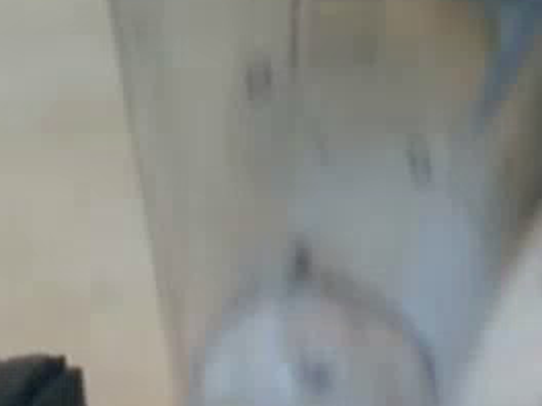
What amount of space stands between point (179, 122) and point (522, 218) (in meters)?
0.06

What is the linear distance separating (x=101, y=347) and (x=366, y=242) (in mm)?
45

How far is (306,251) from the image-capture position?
0.662 feet

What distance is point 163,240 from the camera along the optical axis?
20.2cm

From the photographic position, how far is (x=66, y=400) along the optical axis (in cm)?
11.6

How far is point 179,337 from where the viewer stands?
19.1 cm

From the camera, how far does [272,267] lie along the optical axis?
200 millimetres

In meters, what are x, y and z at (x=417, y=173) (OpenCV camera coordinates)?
(0.025, -0.005, 0.213)

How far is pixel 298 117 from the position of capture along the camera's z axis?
220 millimetres

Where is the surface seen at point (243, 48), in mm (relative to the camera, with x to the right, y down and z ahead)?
(-5, -29, 230)

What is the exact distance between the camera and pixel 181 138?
21.5 cm

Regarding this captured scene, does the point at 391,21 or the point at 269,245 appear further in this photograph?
the point at 391,21

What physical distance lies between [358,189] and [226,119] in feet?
0.09

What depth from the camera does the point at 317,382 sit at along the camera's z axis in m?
0.19

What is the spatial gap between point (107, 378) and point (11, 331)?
0.02 m

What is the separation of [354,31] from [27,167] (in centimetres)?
6.6

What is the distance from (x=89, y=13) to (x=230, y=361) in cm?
7.9

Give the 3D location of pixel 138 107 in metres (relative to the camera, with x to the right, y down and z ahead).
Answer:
(-0.023, -0.017, 0.219)

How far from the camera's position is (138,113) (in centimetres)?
21.9

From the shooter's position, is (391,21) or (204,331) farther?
(391,21)
